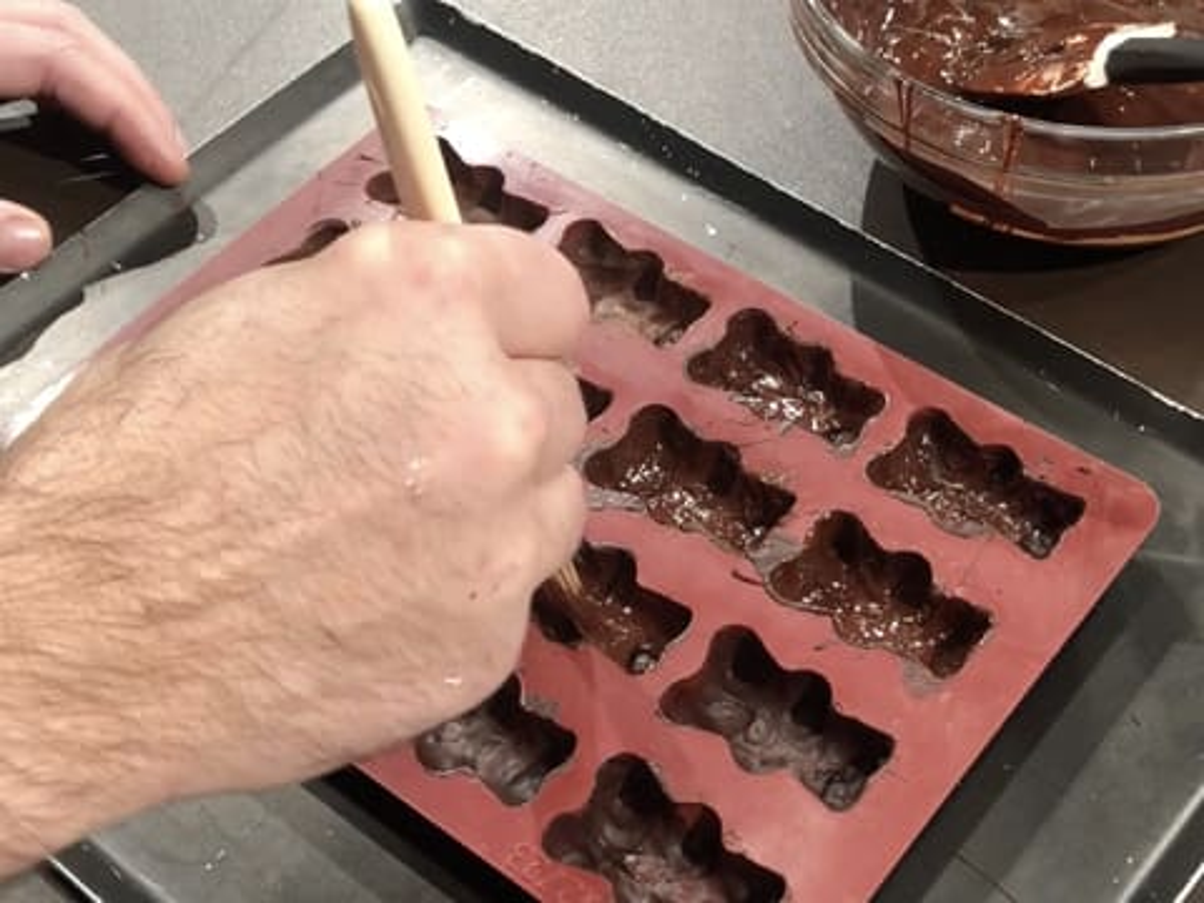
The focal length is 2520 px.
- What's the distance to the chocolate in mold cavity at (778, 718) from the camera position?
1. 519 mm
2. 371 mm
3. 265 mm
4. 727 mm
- 1
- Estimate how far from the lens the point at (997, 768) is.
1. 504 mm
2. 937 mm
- 1
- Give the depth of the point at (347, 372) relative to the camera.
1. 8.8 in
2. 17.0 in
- 2
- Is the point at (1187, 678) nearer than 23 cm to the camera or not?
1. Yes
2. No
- 2
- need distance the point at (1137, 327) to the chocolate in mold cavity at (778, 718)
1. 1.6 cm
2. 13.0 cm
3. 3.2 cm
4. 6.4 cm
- 2
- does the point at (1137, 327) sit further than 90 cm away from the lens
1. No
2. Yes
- 1
